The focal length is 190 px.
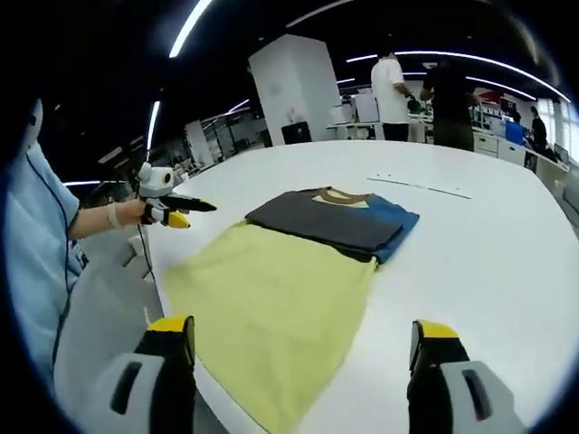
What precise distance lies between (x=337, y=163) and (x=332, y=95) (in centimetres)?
282.5

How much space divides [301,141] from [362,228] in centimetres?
253.3

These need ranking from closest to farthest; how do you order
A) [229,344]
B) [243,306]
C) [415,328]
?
[415,328]
[229,344]
[243,306]

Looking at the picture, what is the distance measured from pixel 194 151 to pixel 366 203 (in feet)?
18.945

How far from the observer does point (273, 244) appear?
0.333 m

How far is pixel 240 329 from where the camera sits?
20.3 centimetres

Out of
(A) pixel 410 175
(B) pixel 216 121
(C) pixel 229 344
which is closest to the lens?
(C) pixel 229 344

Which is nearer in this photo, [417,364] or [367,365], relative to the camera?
[417,364]

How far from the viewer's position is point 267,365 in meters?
0.159

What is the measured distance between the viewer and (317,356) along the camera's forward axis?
0.158 m

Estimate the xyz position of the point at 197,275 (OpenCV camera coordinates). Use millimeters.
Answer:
(-189, 82, 311)

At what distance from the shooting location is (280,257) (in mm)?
301

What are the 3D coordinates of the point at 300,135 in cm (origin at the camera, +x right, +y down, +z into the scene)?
(1.8, -135.3, 245.2)

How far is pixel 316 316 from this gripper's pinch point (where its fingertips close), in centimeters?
8.1

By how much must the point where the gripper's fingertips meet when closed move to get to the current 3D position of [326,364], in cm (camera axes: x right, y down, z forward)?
(1.4, 7.3, 2.1)

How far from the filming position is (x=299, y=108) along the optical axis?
2.405 m

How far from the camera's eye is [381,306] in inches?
7.51

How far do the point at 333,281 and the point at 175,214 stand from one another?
29.1cm

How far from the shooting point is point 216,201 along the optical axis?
2.126ft

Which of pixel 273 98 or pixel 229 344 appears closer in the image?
pixel 229 344

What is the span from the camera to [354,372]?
0.448 ft

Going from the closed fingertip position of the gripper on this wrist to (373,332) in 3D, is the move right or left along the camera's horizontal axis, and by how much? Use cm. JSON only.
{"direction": "right", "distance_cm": 6.5}

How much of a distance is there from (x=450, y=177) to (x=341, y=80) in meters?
5.155

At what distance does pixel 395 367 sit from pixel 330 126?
110.61 inches

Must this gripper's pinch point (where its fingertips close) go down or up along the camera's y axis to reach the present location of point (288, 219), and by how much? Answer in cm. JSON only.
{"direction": "up", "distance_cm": 7.9}

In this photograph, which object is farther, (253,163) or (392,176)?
(253,163)

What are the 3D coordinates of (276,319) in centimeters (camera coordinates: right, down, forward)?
(-2.7, 10.5, 20.6)
